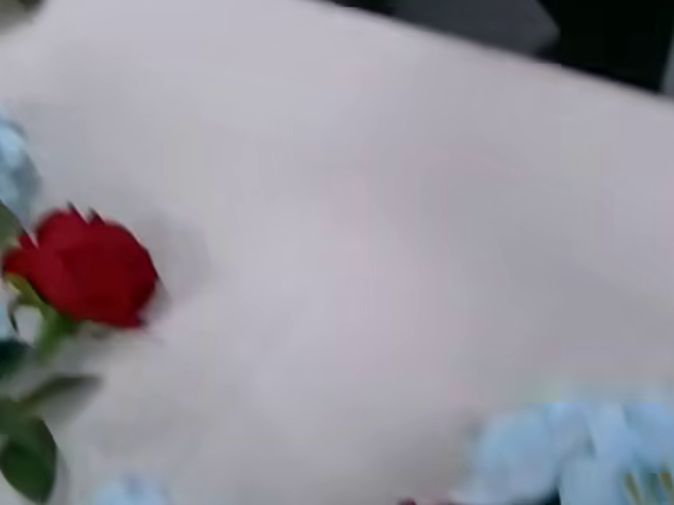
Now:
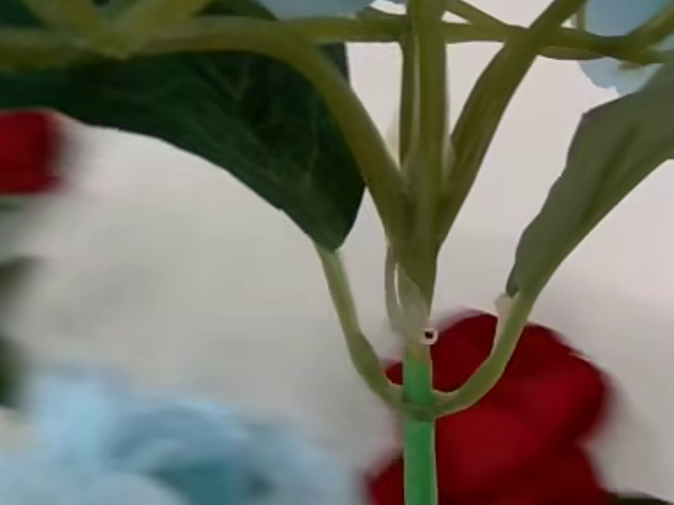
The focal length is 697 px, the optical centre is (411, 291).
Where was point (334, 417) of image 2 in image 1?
out of view
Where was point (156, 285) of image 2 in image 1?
[199, 425]
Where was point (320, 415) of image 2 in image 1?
out of view
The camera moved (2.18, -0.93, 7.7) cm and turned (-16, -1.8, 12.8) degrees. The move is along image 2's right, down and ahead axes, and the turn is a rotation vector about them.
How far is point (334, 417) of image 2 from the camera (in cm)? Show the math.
In image 1: out of view, so can't triangulate
Estimated depth ≈ 29.9 cm
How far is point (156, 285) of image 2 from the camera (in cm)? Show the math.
In image 1: (199, 425)
Lens distortion: small
Without the rotation = (199, 425) rotated by (16, 1.8, -12.8) degrees = (240, 270)
Parallax in x = 240 - 156 = 84 px
Pixels from centre = 240 - 411 = -171 px
Depth = (focal length × move right - pixels from centre × move ahead) / parallax = (697 × 2.18 - (-171) × 7.7) / 84 = (1519.46 - (-1316.7)) / 84 = 2836.16 / 84 = 33.8 cm
